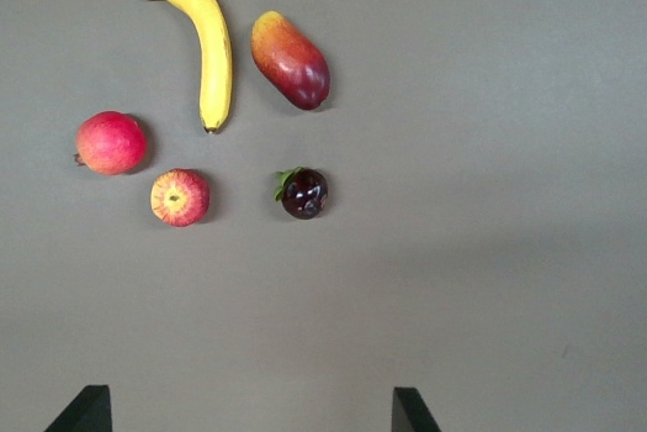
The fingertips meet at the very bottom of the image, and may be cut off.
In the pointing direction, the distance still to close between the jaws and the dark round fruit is 407 mm.
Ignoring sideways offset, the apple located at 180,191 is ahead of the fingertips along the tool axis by 402 mm.
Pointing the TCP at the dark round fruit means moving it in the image up.
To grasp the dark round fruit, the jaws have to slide right.
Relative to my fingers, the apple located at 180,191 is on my left.
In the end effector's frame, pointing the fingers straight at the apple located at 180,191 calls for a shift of 108 mm to the left and 73 mm up.
